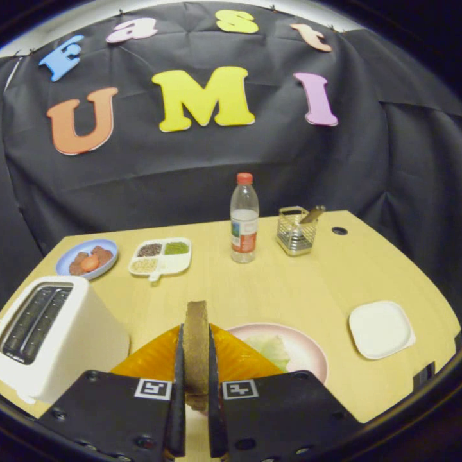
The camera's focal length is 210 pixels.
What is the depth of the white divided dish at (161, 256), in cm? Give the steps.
Physical span: about 16.1 cm
Edges: (129, 262), (190, 257)
Span in the image = sqrt((190 - 129)^2 + (262 - 257)^2) = 61 px
Distance = focal length * physical span / span in the image = 210 * 16.1 / 61 = 55.4 cm
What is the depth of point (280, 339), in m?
0.274
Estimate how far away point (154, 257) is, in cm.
52.4
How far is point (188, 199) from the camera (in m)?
0.784
